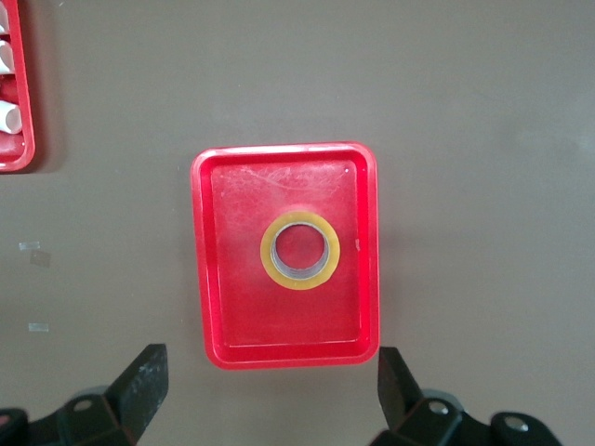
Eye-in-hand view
Q: Work out how far the tape at (300, 279) is from the camera's viewpoint.
(A) 0.28 m (B) 0.51 m
A: B
Q: What's the grasp width for the tape at (300, 279)?
(A) 0.11 m (B) 0.20 m (C) 0.38 m (D) 0.06 m
A: A
